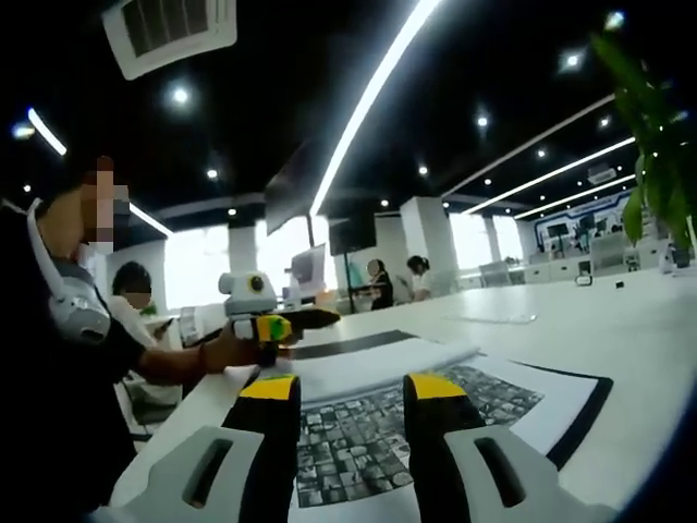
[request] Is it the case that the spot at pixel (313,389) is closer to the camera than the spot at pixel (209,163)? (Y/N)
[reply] Y.
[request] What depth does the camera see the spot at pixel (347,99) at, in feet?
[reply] The camera is 6.9 ft from the spot at pixel (347,99).
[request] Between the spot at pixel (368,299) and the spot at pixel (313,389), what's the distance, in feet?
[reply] The distance is about 8.0 ft.
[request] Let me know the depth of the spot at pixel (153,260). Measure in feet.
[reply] I'd estimate 11.9 ft.
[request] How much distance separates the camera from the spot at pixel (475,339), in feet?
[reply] 1.1 ft or so.
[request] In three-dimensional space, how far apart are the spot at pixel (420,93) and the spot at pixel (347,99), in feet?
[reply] That's roughly 2.8 ft.
